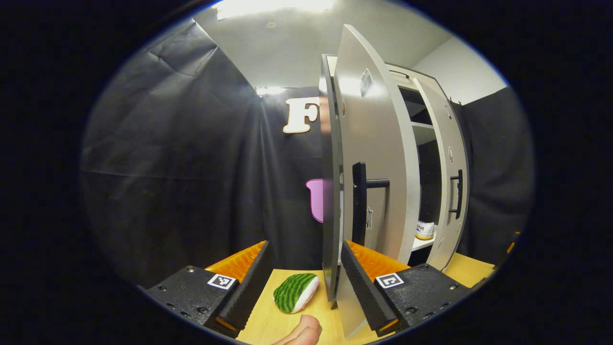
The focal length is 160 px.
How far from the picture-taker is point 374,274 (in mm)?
70

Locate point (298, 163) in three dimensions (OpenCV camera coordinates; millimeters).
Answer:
(-48, -60, 855)

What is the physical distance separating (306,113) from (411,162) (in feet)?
2.726

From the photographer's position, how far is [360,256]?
0.099m

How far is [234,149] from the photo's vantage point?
0.710 m

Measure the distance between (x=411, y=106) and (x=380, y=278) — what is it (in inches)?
29.24

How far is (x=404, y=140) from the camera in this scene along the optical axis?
4.32 inches

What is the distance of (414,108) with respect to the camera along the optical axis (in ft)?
1.700

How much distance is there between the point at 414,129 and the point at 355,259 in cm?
53.8

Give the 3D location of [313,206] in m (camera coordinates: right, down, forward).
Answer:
(0.039, 0.205, 0.799)

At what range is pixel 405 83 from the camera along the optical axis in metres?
0.392

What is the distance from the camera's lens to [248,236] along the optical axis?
73.9cm

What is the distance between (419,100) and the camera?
1.450 ft

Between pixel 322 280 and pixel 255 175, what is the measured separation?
2.425ft

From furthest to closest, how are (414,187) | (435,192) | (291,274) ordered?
(291,274) > (435,192) > (414,187)

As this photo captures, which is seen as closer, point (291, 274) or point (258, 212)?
point (291, 274)

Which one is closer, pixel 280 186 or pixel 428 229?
pixel 428 229
